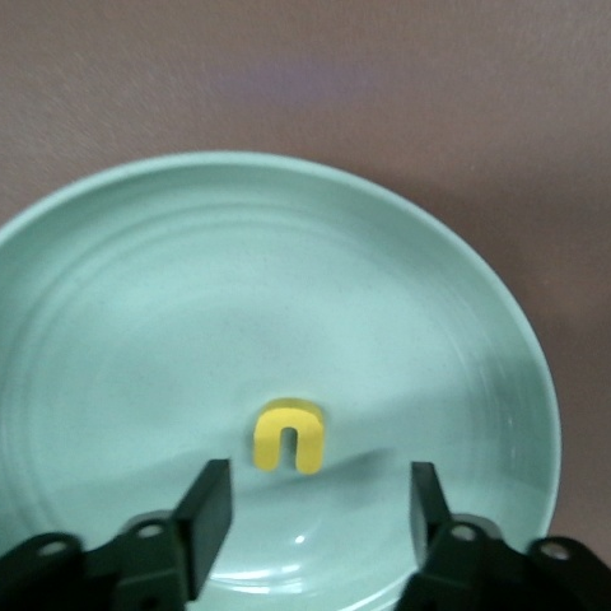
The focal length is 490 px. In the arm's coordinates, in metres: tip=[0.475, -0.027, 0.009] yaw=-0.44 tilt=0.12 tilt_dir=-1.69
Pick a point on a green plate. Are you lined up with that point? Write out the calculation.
Green plate: pixel (178, 292)
Spot straight below the gripper: (323, 465)
Gap right in the image ≈ -0.045 m
Gap up in the image ≈ 0.064 m
Image right, in the arm's axes = (cos(yaw), sin(yaw)) = (cos(-0.44), sin(-0.44)) = (0.905, -0.426)
Image up, in the arm's axes = (-sin(yaw), cos(yaw)) = (0.426, 0.905)
Move = gap right × image right + gap up × image up = -0.045 × (0.905, -0.426) + 0.064 × (0.426, 0.905) = (-0.013, 0.077) m
New position = tip + move = (0.475, -0.027) + (-0.013, 0.077) = (0.462, 0.050) m
Length of the move = √((-0.013)² + 0.077²) = 0.078 m
Lined up (within 0.02 m)? 0.078 ≥ 0.02, so no
